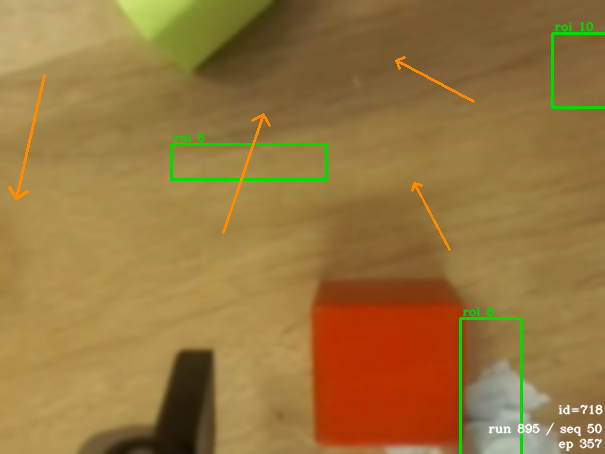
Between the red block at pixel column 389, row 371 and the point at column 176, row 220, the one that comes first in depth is the red block at pixel column 389, row 371.
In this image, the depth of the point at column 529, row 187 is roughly 7 inches.
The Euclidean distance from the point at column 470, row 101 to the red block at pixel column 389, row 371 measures 3 inches.
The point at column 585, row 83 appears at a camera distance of 7 inches.
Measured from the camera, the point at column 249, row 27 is 7 inches away.
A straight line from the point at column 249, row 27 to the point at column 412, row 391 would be 4 inches long.
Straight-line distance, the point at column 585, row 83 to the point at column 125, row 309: 5 inches.
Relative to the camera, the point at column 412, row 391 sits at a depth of 7 inches.
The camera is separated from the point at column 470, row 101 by 7 inches.
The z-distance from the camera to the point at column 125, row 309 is 8 inches.
